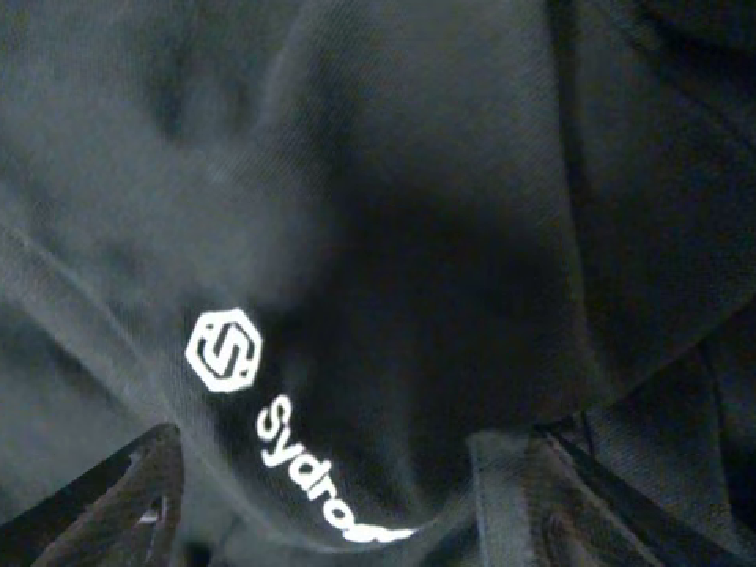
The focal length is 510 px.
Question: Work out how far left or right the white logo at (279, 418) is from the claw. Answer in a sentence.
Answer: Measured left/right from the fingertips, the white logo at (279, 418) sits 18 mm to the left.

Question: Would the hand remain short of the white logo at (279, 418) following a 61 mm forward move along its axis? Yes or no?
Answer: no

